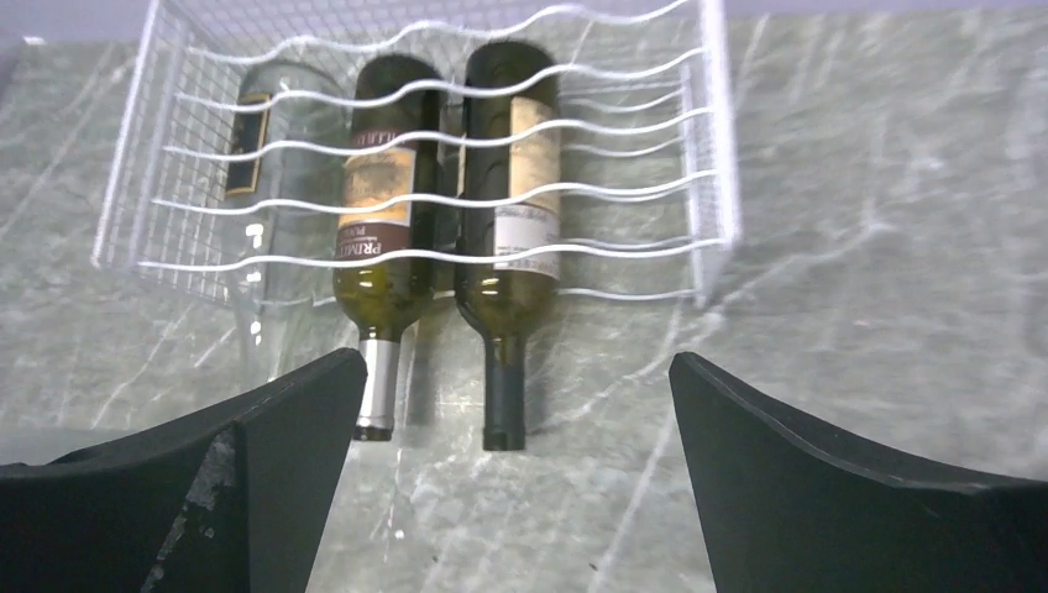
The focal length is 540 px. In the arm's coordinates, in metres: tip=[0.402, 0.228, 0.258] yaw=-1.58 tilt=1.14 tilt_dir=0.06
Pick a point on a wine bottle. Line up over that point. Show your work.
Wine bottle: at (503, 290)
Spot straight below the gripper: (581, 410)
Gap right in the picture: about -0.044 m
Gap up in the picture: about 0.075 m
Picture right, in the arm's axes = (cos(yaw), sin(yaw)) = (cos(-1.58), sin(-1.58)) = (-0.009, -1.000)
Picture up, in the arm's axes = (-sin(yaw), cos(yaw)) = (1.000, -0.009)
Move = gap right * picture right + gap up * picture up = -0.044 * (-0.009, -1.000) + 0.075 * (1.000, -0.009) = (0.075, 0.043) m
Goal = tip + move = (0.402, 0.228) + (0.075, 0.043) = (0.477, 0.271) m
Length of the move = sqrt(0.075^2 + 0.043^2) = 0.086 m
Lined up before moving (within 0.02 m)? 0.086 >= 0.02, so no
